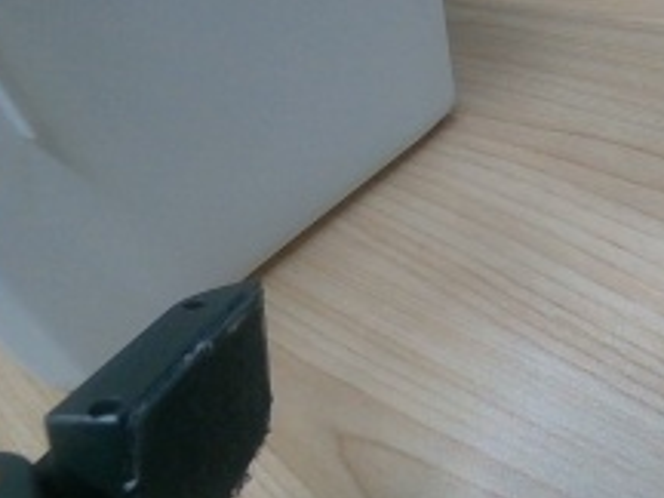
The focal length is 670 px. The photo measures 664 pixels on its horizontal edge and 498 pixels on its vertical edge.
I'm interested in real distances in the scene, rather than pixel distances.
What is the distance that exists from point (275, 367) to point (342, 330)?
19 millimetres

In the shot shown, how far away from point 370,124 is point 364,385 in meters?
0.084

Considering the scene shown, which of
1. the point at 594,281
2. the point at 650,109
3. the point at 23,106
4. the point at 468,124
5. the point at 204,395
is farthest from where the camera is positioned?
the point at 468,124

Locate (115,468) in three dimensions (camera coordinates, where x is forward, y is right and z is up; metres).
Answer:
(0.068, -0.021, -0.021)

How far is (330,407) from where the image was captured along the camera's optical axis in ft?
0.514

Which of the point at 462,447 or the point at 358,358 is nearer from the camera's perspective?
the point at 462,447

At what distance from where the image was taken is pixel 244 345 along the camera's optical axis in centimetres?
9.2

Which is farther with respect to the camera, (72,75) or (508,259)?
(508,259)

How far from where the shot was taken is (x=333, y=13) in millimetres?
180

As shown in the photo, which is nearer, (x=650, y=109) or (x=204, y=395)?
(x=204, y=395)

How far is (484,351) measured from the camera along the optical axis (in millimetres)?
155

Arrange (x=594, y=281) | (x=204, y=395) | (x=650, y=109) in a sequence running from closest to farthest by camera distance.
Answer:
(x=204, y=395)
(x=594, y=281)
(x=650, y=109)

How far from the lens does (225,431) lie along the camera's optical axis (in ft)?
0.285

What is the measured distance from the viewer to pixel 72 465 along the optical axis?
0.227ft

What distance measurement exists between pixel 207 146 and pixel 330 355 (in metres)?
0.058

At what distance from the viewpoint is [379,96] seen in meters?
0.203

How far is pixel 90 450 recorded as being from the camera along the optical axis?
0.068m

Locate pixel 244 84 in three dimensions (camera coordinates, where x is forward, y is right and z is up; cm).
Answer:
(16.9, -2.0, 3.9)

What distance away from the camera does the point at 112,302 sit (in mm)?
165

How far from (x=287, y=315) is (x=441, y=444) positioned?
2.42 inches

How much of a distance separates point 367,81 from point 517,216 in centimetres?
5.8

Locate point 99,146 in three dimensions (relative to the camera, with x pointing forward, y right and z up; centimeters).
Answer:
(15.0, -4.6, 2.1)
